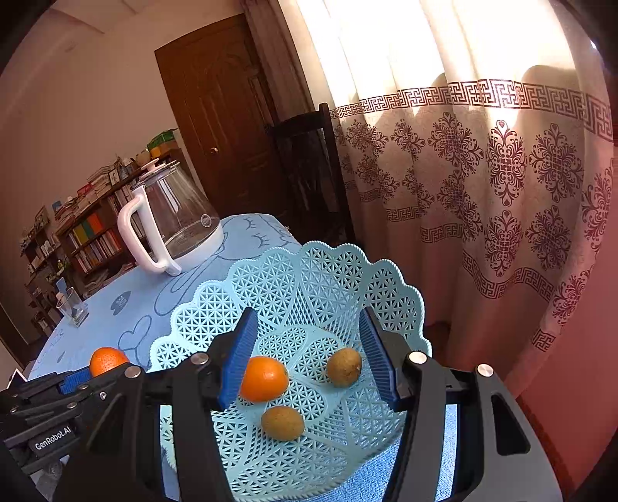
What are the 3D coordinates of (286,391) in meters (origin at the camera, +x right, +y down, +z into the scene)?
(-0.015, 0.107, 0.161)

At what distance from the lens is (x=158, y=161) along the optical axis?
1.474 meters

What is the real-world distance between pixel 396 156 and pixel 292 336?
69.2 cm

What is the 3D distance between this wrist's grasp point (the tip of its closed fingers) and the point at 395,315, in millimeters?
68

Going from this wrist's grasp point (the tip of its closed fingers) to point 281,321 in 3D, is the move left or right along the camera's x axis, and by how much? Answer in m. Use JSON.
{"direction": "left", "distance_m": 0.026}

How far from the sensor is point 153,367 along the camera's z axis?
0.150 metres

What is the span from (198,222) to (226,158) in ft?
5.350

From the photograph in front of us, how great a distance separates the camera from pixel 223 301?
8.96 inches

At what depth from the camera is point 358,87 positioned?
61.5cm

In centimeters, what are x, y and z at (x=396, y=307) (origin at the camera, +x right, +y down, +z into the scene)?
(6.4, 3.9, 15.7)

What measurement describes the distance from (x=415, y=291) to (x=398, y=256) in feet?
2.546

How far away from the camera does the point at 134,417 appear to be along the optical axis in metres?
0.041

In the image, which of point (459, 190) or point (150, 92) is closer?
point (459, 190)

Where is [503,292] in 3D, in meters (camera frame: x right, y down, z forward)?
(0.436, 0.087, 0.388)

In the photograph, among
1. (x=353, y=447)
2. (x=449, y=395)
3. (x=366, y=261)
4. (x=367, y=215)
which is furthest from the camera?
(x=367, y=215)

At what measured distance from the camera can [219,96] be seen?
1.521 m

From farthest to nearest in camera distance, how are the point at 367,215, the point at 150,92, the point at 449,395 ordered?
the point at 150,92
the point at 367,215
the point at 449,395

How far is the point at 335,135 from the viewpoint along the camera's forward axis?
1023 millimetres

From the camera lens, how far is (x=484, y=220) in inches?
15.34

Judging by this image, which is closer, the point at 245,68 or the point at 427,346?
the point at 427,346

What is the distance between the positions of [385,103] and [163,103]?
1805 millimetres

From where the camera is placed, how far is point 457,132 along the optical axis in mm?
372

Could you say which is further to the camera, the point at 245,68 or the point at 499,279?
the point at 245,68

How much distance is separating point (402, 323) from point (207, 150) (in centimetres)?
199.5

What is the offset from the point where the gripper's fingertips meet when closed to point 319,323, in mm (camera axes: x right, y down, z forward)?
(11, 28, 82)

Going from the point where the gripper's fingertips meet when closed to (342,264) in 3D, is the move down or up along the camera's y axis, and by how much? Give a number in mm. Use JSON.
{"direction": "up", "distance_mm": 26}

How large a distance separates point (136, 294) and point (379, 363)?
0.469 metres
